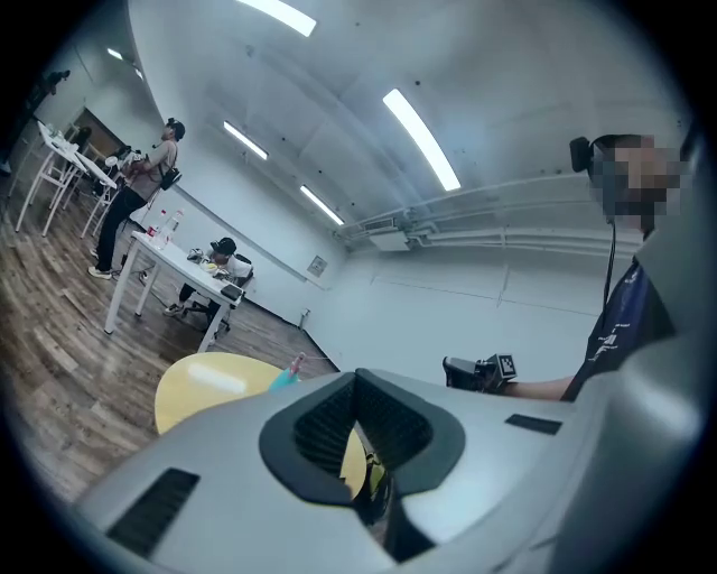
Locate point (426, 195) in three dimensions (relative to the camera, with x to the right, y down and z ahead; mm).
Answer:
(1333, -1665, 2904)

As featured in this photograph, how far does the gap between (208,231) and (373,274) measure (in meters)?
4.721

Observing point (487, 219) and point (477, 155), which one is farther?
point (487, 219)

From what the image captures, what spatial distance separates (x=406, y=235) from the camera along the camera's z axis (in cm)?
326.9

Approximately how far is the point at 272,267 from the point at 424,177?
4.580 m

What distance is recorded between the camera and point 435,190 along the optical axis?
271.1cm

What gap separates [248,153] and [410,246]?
16.666 feet

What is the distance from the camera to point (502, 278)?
2082 mm

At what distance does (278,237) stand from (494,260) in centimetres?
532.7

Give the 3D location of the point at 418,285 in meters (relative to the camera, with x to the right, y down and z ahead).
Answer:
(1.208, 0.060, 3.198)

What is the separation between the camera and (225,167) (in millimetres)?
3542

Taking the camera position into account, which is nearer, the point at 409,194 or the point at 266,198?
the point at 409,194

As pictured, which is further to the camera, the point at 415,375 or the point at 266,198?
the point at 266,198

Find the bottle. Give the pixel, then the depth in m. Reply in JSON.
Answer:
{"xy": [288, 375], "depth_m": 0.470}

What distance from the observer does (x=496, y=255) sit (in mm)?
2317

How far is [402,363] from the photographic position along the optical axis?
2508 millimetres

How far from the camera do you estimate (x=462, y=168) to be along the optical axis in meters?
2.178

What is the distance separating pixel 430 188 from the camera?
273.8 cm

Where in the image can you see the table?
(208, 379)
